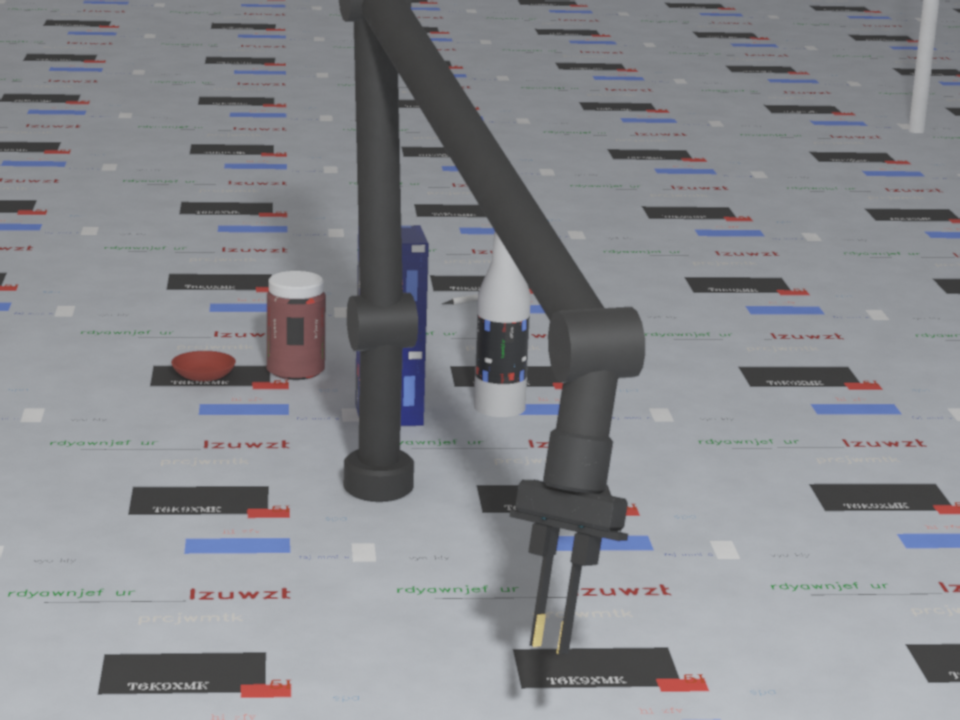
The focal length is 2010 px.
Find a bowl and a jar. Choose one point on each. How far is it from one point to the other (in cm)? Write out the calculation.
Bowl: at (203, 364), depth ≈ 241.1 cm
Jar: at (295, 325), depth ≈ 235.8 cm
Offset in the image plane ≈ 12.4 cm
Depth offset = 241.1 - 235.8 = 5.3 cm
Distance = √(offset in the image plane² + depth offset²) = √(12.4² + 5.3²) = 13.5 cm
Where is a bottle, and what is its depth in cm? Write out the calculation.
Location: (502, 338)
Edges: (477, 323), (528, 325)
Span in the image = √((528 - 477)² + (325 - 323)²) = 51 px
Actual span ≈ 5.8 cm
Depth = focal length · actual span / span in the image = 2010 · 5.8 / 51 = 228.6 cm
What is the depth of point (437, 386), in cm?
238.6
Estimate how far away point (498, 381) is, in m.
2.287
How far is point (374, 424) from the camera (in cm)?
205.2
